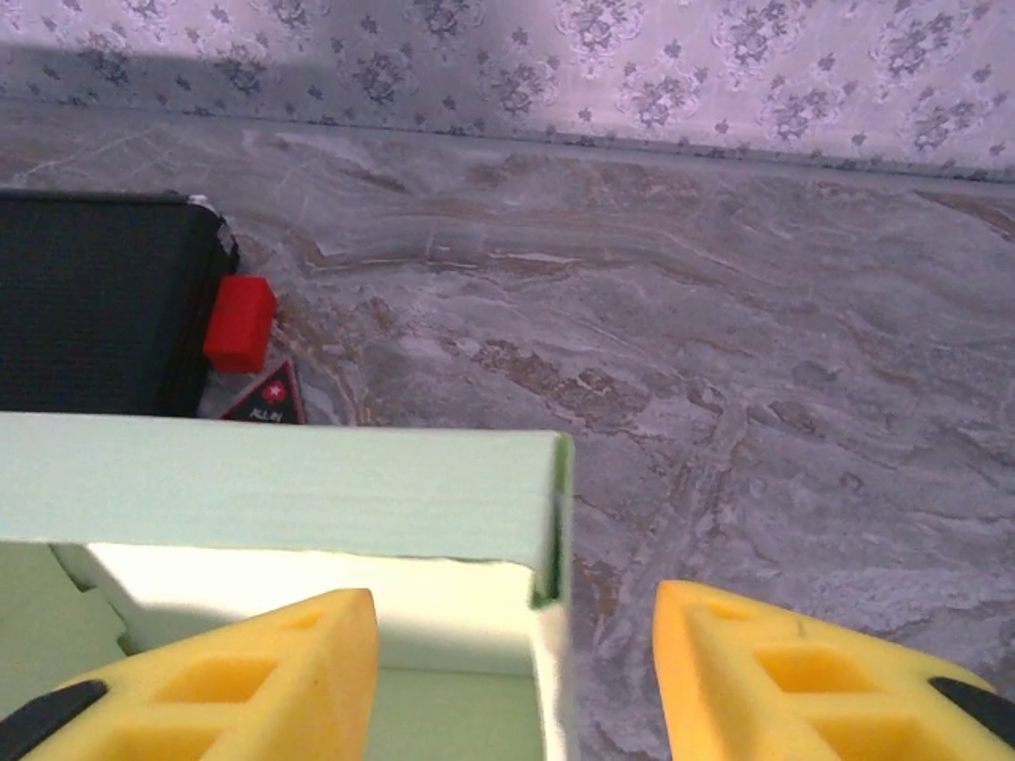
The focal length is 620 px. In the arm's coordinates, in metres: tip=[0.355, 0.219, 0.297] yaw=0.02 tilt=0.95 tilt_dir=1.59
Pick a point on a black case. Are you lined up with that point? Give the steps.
Black case: at (111, 278)
Spot straight below the gripper: (516, 695)
Gap right in the picture ≈ -0.243 m
Gap up in the picture ≈ 0.228 m
Picture right, in the arm's axes = (cos(yaw), sin(yaw)) = (cos(0.02), sin(0.02)) = (1.000, 0.020)
Picture up, in the arm's axes = (-sin(yaw), cos(yaw)) = (-0.020, 1.000)
Move = gap right × picture right + gap up × picture up = -0.243 × (1.000, 0.020) + 0.228 × (-0.020, 1.000) = (-0.248, 0.223) m
Target = tip + move = (0.355, 0.219) + (-0.248, 0.223) = (0.107, 0.442) m
Length of the move = √((-0.248)² + 0.223²) = 0.334 m
Lined up (within 0.02 m)? 0.334 ≥ 0.02, so no
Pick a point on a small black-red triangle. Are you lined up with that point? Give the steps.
Small black-red triangle: at (273, 400)
Spot straight below the gripper: (516, 695)
Gap right in the picture ≈ -0.156 m
Gap up in the picture ≈ 0.174 m
Picture right, in the arm's axes = (cos(yaw), sin(yaw)) = (cos(0.02), sin(0.02)) = (1.000, 0.020)
Picture up, in the arm's axes = (-sin(yaw), cos(yaw)) = (-0.020, 1.000)
Move = gap right × picture right + gap up × picture up = -0.156 × (1.000, 0.020) + 0.174 × (-0.020, 1.000) = (-0.159, 0.171) m
Target = tip + move = (0.355, 0.219) + (-0.159, 0.171) = (0.196, 0.390) m
Length of the move = √((-0.159)² + 0.171²) = 0.233 m
Lined up (within 0.02 m)? 0.233 ≥ 0.02, so no
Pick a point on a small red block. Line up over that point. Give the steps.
Small red block: at (245, 305)
Spot straight below the gripper: (516, 695)
Gap right in the picture ≈ -0.176 m
Gap up in the picture ≈ 0.234 m
Picture right, in the arm's axes = (cos(yaw), sin(yaw)) = (cos(0.02), sin(0.02)) = (1.000, 0.020)
Picture up, in the arm's axes = (-sin(yaw), cos(yaw)) = (-0.020, 1.000)
Move = gap right × picture right + gap up × picture up = -0.176 × (1.000, 0.020) + 0.234 × (-0.020, 1.000) = (-0.181, 0.230) m
Target = tip + move = (0.355, 0.219) + (-0.181, 0.230) = (0.174, 0.449) m
Length of the move = √((-0.181)² + 0.230²) = 0.293 m
Lined up before moving (within 0.02 m)? 0.293 ≥ 0.02, so no
